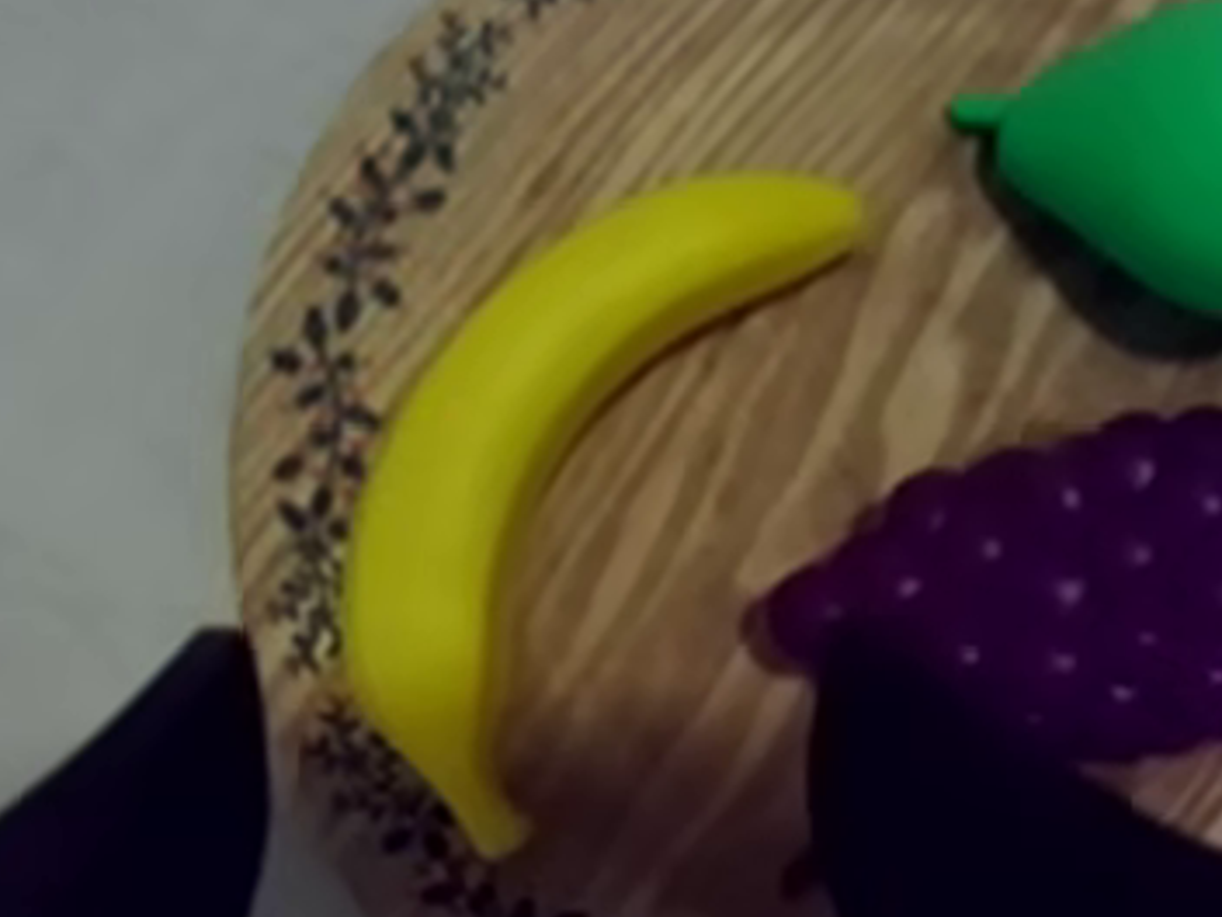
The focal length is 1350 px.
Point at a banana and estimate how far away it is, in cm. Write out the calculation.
Location: (522, 425)
Opposite edges: (390, 743), (713, 175)
Size in pixels = √((713 − 390)² + (743 − 175)²) = 653 px
Physical size ≈ 13.5 cm
Distance = focal length × physical size ÷ size in pixels = 1350 × 13.5 ÷ 653 = 27.9 cm
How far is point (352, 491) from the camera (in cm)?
29.9
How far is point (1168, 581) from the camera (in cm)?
22.5
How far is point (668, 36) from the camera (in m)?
0.313
